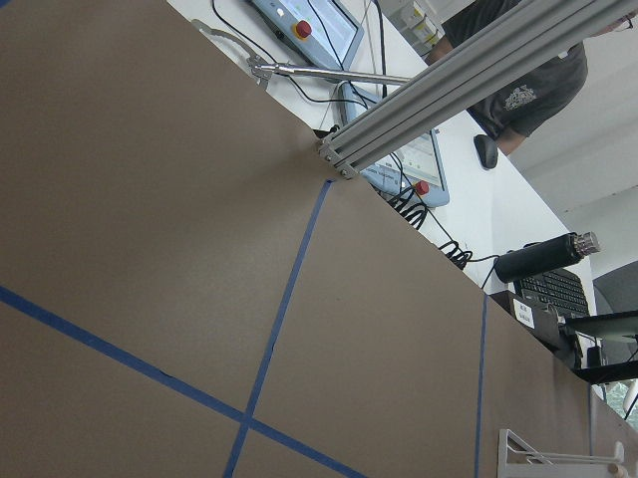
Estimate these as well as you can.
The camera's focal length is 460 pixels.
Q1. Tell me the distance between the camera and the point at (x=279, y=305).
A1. 0.530 metres, roughly.

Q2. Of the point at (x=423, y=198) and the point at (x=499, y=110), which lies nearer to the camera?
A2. It looks like the point at (x=423, y=198) is nearer.

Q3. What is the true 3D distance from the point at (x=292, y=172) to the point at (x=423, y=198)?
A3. Approximately 0.430 metres.

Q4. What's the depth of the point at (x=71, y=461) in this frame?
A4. Around 0.350 metres.

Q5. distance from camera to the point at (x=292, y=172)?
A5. That's 0.616 metres.

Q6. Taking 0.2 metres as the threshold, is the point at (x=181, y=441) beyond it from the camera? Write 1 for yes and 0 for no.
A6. 1

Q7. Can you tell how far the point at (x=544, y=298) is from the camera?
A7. It's 1.234 metres away.

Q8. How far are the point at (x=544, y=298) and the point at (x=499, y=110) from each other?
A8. The distance is about 0.687 metres.

